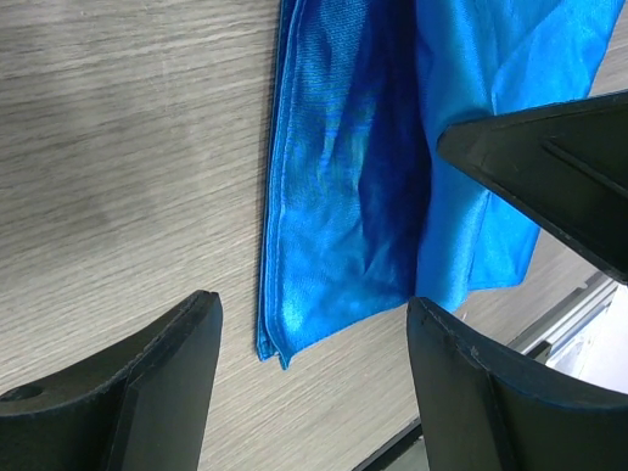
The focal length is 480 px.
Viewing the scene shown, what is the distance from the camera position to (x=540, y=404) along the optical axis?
5.9 centimetres

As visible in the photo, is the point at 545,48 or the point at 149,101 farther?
the point at 545,48

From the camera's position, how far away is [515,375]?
79 mm

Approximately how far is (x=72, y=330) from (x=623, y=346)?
799 mm

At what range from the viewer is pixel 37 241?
0.492 feet

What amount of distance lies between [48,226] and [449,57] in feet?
0.492

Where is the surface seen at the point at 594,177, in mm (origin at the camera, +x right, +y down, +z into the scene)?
(95, -20, 159)

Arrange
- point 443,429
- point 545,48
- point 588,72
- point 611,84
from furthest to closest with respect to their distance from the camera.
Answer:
point 611,84
point 588,72
point 545,48
point 443,429

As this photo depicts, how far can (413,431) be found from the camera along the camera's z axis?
0.428 meters

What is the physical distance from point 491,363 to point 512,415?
0.019m

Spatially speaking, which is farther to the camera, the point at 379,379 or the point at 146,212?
the point at 379,379

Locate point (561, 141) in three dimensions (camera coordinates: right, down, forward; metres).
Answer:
(0.086, -0.032, 0.163)

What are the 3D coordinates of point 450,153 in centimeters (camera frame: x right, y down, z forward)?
(5.2, -3.1, 18.2)

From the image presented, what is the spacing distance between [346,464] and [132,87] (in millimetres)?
324

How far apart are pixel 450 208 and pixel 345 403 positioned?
0.557ft

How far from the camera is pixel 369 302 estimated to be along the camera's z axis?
0.282 meters

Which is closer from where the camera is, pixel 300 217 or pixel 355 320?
pixel 300 217

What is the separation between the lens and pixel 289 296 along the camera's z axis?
9.19 inches

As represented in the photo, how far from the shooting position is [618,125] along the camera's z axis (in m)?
0.153

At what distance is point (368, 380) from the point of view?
1.081 ft

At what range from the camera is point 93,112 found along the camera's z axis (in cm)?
14.4

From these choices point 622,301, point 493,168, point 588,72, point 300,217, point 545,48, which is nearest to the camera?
point 493,168

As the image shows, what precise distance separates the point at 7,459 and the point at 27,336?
12.8cm
